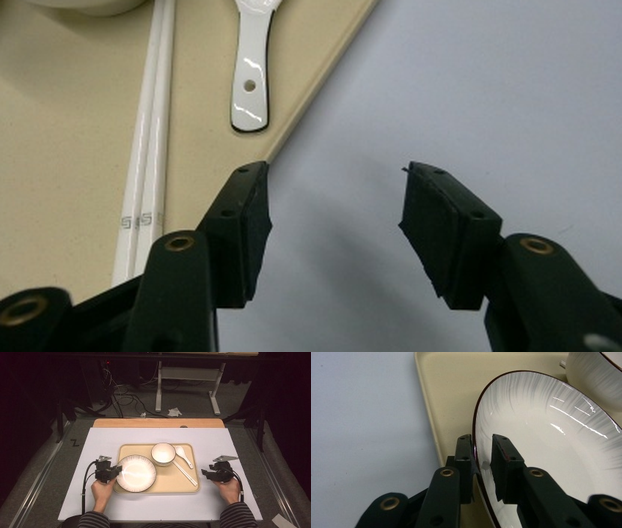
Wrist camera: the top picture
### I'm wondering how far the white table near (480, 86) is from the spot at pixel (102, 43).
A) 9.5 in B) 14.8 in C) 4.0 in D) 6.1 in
A

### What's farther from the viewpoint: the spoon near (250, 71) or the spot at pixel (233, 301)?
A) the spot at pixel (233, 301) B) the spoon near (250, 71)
B

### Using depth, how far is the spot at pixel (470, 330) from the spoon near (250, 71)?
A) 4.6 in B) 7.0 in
B

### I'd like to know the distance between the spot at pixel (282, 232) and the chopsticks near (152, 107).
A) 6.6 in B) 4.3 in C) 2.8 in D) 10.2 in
B

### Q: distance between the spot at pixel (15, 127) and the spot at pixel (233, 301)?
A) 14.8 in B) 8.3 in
B

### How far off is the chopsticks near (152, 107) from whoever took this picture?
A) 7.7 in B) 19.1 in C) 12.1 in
A

